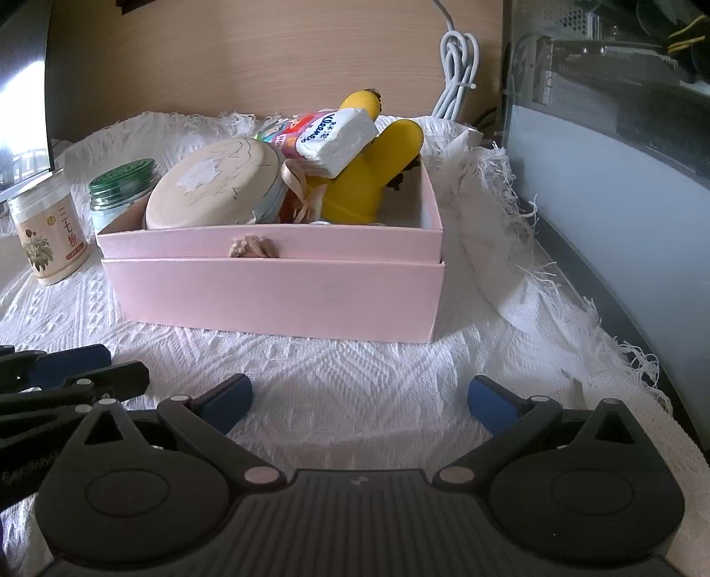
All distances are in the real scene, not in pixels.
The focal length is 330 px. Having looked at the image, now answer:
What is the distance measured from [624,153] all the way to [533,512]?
19.3 centimetres

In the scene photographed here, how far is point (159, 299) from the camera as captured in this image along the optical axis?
0.166 m

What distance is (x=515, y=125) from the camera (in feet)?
0.895

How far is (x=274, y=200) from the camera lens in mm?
170

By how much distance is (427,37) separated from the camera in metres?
0.297

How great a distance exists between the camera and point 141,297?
16.6 centimetres

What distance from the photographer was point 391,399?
0.146m

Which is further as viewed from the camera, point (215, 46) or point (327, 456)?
point (215, 46)

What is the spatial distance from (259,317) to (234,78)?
1.151 ft

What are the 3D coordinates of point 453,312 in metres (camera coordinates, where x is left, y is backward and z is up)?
(-0.056, -0.190, -0.007)

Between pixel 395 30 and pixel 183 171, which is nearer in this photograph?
pixel 183 171

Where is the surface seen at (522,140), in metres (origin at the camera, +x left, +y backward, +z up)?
(-0.155, -0.260, 0.150)

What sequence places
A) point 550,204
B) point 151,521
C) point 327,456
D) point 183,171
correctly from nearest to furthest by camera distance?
1. point 151,521
2. point 327,456
3. point 183,171
4. point 550,204

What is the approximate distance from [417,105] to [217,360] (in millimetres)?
363

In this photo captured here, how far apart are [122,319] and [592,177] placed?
0.329m

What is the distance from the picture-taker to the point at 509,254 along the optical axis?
21.6 cm

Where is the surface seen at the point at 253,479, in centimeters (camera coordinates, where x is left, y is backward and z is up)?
(2.0, -5.4, -3.4)

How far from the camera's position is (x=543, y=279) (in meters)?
0.177

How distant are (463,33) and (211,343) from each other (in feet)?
1.379

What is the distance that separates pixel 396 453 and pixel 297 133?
0.670 feet

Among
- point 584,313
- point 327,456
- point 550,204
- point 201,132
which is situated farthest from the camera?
point 201,132

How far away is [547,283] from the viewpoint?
0.567 ft

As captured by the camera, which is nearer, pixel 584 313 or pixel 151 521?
pixel 151 521
